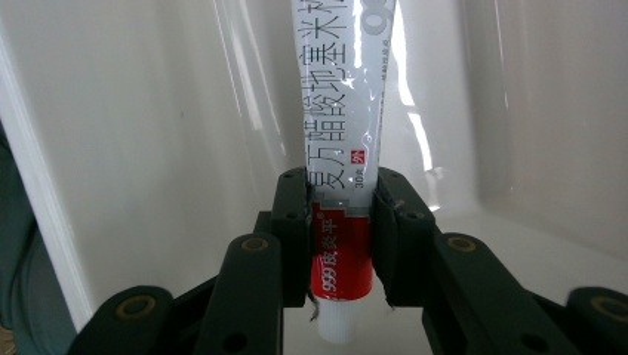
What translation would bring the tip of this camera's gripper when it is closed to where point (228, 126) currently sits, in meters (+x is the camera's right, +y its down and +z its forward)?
(-0.059, -0.036, 0.077)

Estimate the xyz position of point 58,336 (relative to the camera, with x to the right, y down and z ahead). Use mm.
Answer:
(-211, 132, 265)

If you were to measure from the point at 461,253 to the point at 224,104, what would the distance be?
0.516 ft

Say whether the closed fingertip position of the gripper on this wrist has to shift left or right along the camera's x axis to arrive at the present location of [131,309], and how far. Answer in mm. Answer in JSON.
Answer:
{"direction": "left", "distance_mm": 41}

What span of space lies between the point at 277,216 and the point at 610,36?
0.20 m

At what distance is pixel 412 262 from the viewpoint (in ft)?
0.25

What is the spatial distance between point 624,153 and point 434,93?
4.36 inches

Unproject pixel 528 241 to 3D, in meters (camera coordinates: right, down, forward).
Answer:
(0.129, 0.039, 0.192)

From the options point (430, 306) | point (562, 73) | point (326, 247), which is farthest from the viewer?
point (562, 73)

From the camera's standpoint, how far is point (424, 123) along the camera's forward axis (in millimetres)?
183

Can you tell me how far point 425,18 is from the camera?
17.3 cm

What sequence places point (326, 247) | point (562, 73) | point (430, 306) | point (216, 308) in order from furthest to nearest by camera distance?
point (562, 73), point (326, 247), point (430, 306), point (216, 308)

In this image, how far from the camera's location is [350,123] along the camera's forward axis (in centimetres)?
8.4

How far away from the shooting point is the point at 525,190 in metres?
0.19

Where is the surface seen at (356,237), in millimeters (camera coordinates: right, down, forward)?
(13, 18, 94)

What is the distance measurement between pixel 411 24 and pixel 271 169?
0.369 ft

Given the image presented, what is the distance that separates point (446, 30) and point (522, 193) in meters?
0.10

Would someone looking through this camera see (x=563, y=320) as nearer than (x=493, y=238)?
Yes

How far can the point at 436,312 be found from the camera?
0.07m

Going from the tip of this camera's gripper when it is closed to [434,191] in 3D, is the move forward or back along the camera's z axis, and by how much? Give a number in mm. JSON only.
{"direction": "forward", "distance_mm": 78}

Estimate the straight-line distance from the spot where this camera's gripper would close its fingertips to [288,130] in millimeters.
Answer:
87

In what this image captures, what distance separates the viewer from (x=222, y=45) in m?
0.18

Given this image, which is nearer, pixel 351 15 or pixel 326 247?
pixel 351 15

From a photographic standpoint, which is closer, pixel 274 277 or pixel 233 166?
pixel 274 277

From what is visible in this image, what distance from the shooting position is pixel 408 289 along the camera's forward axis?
7.9cm

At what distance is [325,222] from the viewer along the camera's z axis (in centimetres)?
9.4

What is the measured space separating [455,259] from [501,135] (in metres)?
0.14
